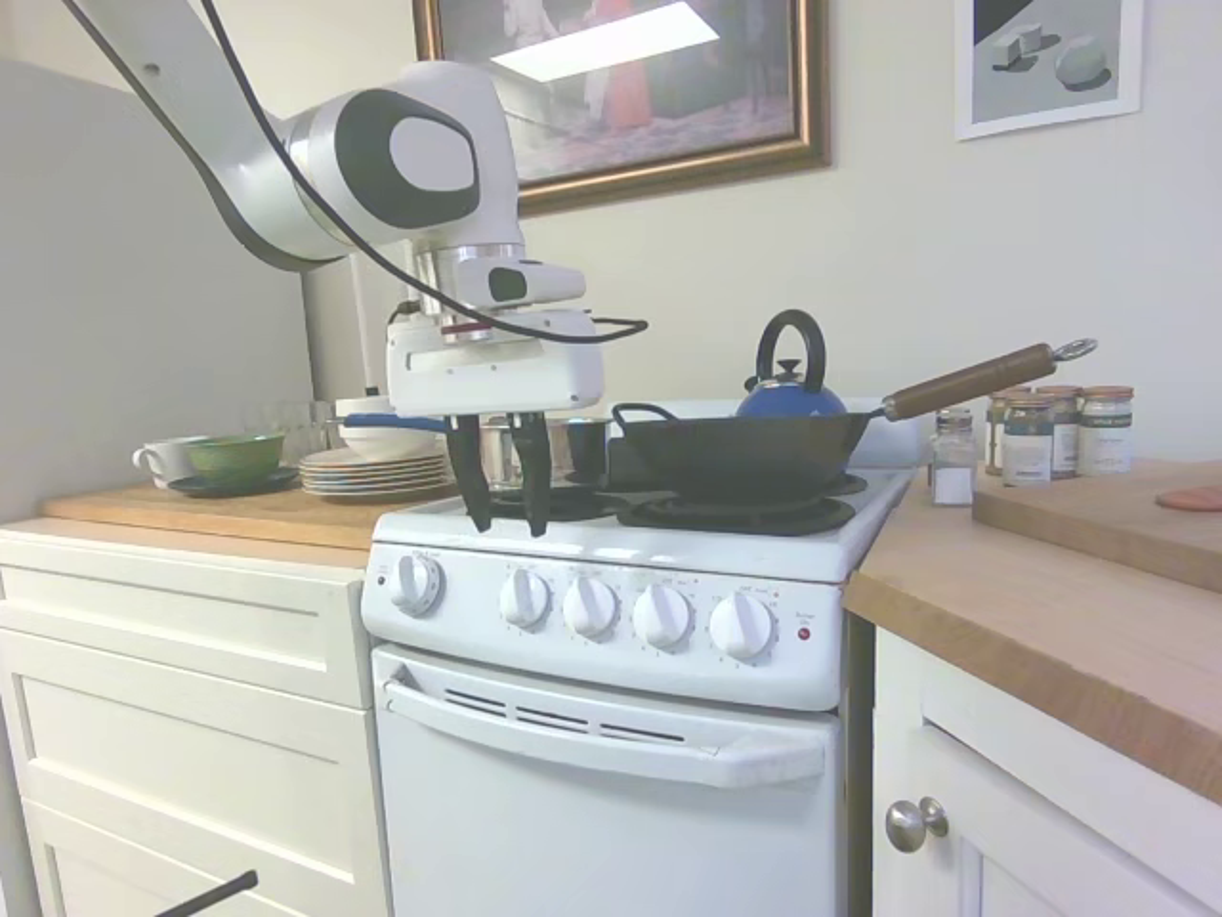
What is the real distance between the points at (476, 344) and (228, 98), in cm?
22.8
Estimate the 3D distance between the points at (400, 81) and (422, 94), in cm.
2.1
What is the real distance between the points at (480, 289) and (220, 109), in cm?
20.1
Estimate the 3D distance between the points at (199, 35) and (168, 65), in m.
0.033
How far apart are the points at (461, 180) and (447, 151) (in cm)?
1.9
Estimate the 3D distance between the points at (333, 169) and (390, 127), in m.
0.043
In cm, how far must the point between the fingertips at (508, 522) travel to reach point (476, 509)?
3.0
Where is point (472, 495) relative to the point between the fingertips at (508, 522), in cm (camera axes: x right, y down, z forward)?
-3.0, -2.2, 0.1
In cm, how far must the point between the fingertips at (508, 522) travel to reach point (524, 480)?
5.1
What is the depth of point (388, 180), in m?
0.464
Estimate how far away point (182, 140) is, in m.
0.501
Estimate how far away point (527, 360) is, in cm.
55.8
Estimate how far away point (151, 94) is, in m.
0.476
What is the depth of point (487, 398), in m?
0.585
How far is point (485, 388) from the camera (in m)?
0.585
